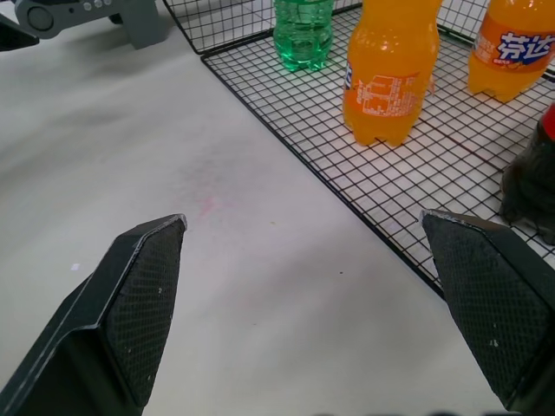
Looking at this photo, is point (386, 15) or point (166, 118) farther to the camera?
point (166, 118)

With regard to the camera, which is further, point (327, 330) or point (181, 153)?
point (181, 153)

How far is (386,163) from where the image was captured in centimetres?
26.3

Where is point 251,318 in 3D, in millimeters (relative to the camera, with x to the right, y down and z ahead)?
(-12, 63, 189)

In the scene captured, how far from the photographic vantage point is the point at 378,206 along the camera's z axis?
235 mm

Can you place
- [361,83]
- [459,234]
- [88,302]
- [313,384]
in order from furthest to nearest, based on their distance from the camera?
[361,83], [313,384], [459,234], [88,302]

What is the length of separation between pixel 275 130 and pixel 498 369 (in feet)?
0.82

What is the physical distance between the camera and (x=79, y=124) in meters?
0.31

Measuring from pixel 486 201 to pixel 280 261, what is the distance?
0.484 ft

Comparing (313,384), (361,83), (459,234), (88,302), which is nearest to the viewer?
(88,302)

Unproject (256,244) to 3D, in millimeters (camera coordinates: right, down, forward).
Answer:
(-10, 25, 221)

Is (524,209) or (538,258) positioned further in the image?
(524,209)

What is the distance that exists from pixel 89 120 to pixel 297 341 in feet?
0.90

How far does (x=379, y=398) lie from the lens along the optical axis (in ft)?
0.52

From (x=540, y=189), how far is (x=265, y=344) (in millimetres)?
176

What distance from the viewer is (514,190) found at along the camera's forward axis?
20.4 cm

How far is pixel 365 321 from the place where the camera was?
0.604ft

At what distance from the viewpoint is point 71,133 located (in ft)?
1.00

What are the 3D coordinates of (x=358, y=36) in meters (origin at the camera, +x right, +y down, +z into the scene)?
(0.057, -0.112, 0.225)

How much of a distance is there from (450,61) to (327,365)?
327 millimetres

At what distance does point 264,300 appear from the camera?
0.644ft

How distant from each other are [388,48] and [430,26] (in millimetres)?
28

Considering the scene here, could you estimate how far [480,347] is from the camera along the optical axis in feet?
0.24
